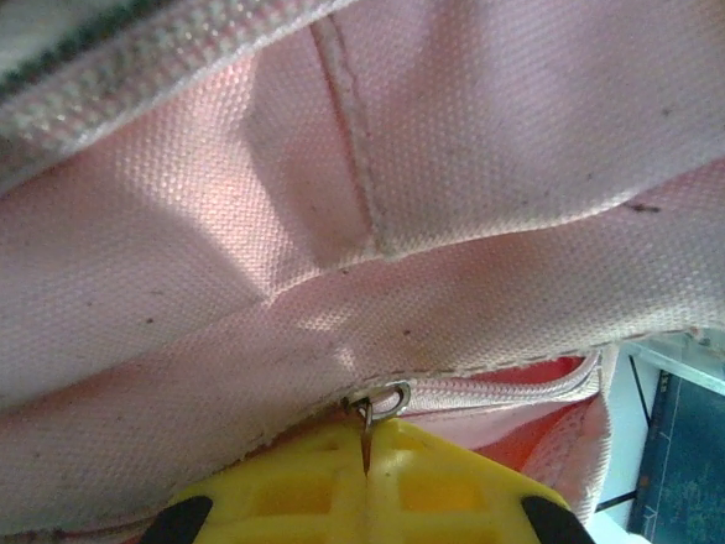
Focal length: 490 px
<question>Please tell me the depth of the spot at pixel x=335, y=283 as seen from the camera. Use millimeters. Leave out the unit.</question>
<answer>74</answer>
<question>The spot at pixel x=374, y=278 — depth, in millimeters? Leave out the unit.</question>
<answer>73</answer>
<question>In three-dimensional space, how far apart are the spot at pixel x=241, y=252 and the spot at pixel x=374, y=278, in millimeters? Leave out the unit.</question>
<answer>20</answer>
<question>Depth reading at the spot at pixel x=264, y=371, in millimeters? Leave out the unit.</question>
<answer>76</answer>
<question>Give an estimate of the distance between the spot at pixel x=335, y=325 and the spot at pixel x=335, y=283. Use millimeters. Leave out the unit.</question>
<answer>7</answer>
